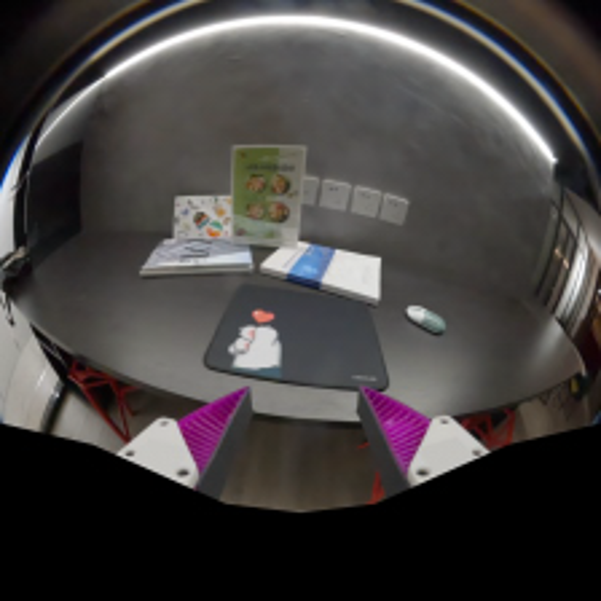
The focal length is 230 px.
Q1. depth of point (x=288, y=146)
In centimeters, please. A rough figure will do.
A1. Point (x=288, y=146) sits about 50 cm away.

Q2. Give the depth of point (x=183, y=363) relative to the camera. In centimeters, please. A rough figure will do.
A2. It's roughly 31 cm from the lens.

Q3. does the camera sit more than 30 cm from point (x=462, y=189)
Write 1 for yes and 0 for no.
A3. 1

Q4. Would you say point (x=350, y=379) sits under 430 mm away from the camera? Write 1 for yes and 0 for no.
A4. 1

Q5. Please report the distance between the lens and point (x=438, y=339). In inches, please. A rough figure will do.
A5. The depth is 18 in.

